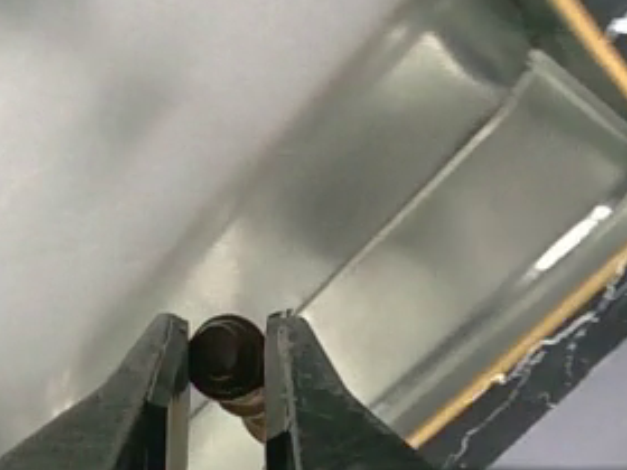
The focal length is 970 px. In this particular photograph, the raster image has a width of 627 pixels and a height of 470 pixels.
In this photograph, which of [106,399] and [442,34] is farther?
[442,34]

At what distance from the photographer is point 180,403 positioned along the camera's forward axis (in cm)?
12.0

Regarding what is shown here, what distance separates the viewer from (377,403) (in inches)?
8.67

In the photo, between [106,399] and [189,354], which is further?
[189,354]

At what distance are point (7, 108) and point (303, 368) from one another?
9.4 centimetres

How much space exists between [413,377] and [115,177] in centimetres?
7.8

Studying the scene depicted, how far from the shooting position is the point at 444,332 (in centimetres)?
21.7

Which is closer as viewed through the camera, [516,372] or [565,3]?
[565,3]

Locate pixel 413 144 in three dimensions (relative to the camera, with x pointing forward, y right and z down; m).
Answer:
(0.230, 0.023, -0.021)

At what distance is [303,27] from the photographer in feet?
0.646

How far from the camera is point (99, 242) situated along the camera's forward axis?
0.211m

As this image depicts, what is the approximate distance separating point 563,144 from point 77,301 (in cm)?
11.4

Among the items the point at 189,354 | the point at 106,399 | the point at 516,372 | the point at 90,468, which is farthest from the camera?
the point at 516,372

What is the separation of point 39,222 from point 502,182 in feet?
0.341

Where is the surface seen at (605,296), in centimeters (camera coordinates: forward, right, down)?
(31.4, 9.3, 2.0)

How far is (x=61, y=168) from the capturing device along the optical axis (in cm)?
19.4

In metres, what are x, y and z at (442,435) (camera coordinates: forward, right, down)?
(0.328, 0.043, 0.067)

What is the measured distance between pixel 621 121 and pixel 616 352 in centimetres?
15.6

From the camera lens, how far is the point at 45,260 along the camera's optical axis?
20.8cm

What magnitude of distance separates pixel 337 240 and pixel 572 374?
13.7 centimetres

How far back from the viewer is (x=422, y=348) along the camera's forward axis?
0.718ft

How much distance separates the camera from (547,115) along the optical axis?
22.3 centimetres

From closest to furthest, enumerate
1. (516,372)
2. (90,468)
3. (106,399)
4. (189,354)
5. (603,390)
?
(90,468), (106,399), (189,354), (516,372), (603,390)
